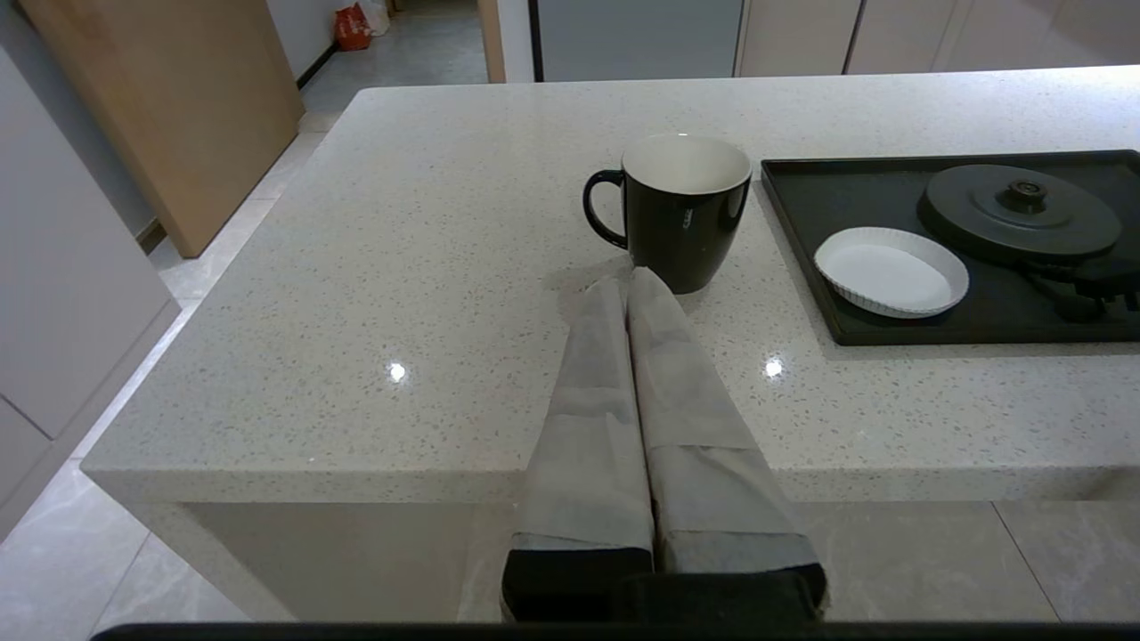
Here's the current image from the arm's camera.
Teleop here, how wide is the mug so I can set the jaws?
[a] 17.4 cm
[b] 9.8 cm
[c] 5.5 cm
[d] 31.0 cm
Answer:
[b] 9.8 cm
